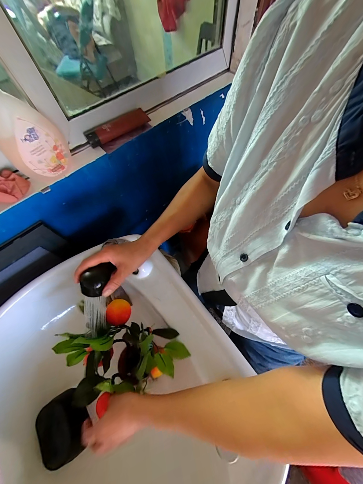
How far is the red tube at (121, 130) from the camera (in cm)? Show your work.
Edges: (88, 142), (147, 115)
Actual span ≈ 16.4 cm
Apparent span = √((147 - 88)² + (142 - 115)²) = 65 px
Focal length ≈ 180 px
Depth = focal length · actual span / apparent span = 180 · 16.4 / 65 = 45.4 cm
